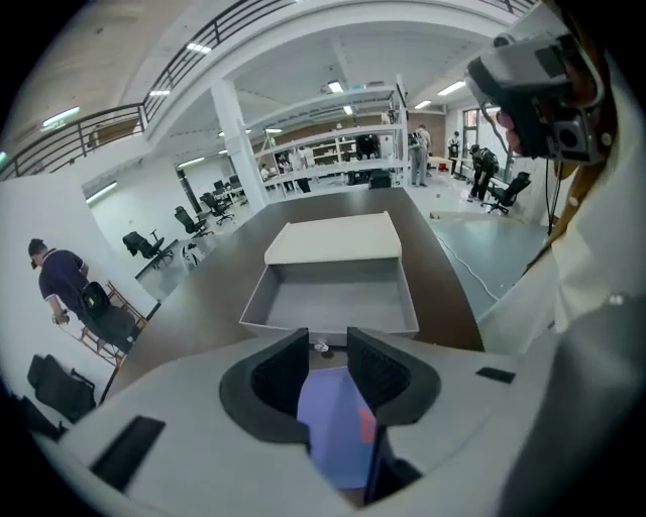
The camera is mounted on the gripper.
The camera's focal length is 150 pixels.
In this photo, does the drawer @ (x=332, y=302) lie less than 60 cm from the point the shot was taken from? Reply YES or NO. YES.
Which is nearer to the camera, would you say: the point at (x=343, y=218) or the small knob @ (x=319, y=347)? small knob @ (x=319, y=347)
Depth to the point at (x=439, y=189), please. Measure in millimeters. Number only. 3423
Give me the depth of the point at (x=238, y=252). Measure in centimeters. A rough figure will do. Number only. 49
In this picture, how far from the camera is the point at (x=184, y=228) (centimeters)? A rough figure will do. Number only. 374
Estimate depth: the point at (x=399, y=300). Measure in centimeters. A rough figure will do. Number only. 23
